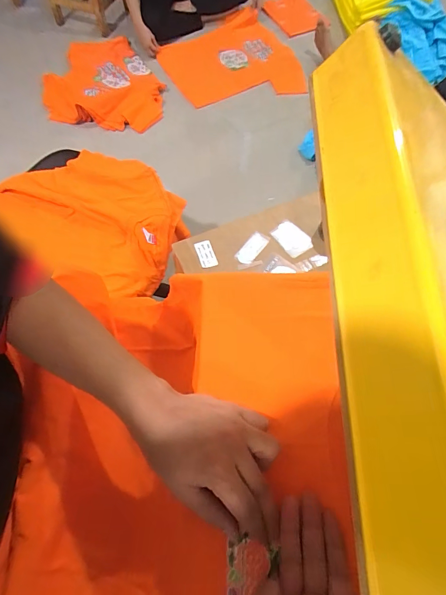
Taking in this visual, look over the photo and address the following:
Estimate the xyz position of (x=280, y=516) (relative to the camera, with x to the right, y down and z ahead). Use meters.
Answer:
(0.052, 0.197, 0.305)

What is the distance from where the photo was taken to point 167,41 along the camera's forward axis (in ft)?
6.16

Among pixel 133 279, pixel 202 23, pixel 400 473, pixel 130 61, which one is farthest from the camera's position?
pixel 202 23

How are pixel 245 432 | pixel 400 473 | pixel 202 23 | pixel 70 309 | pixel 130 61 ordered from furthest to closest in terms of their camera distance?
pixel 202 23 → pixel 130 61 → pixel 70 309 → pixel 245 432 → pixel 400 473

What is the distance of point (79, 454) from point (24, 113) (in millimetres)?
1733

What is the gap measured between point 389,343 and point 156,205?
83.8 cm

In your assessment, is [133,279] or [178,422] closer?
[178,422]

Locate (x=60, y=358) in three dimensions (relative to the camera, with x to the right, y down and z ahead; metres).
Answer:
(-0.164, 0.061, 0.344)

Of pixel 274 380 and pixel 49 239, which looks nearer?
pixel 274 380

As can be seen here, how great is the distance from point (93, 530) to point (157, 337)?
9.74 inches

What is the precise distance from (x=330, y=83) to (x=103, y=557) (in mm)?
508

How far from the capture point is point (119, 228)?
2.798 feet

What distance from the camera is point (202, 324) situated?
0.40 meters

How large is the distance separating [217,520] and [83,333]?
0.705 ft

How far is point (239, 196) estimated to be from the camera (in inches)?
90.55

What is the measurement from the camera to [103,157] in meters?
0.89

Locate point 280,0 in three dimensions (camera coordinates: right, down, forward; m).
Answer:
(0.320, -1.660, 1.901)

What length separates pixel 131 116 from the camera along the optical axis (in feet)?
4.83

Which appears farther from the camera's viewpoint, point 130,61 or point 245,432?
point 130,61

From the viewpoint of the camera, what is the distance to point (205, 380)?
36.6 cm

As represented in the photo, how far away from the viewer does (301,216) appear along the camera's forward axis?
0.74 metres

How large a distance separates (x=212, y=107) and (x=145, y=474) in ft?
5.69

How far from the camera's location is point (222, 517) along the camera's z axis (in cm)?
29.1
